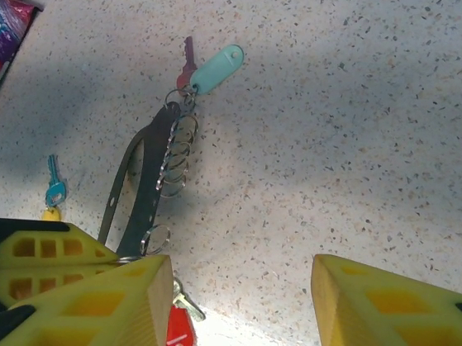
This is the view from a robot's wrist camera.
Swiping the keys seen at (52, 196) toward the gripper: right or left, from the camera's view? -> right
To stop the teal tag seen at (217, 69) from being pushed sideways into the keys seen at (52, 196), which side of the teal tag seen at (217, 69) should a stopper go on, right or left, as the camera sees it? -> left
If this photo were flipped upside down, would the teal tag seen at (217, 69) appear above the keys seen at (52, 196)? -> no
